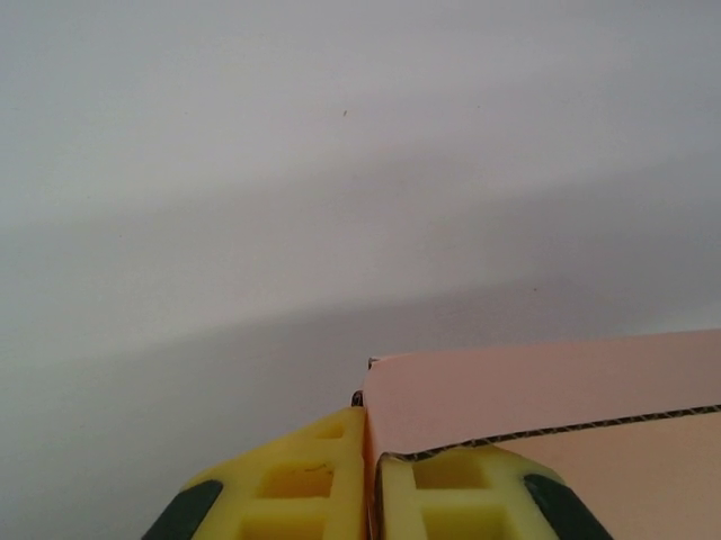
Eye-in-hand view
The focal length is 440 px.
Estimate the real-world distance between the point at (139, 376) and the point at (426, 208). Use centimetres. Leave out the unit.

16.7

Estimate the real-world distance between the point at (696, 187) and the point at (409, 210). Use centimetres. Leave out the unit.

20.1

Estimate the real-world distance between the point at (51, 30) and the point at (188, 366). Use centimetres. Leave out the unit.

24.5

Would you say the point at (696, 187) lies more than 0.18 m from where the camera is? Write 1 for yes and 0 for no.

1

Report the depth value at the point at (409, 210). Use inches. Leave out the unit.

9.8

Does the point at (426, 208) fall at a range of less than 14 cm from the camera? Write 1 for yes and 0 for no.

0

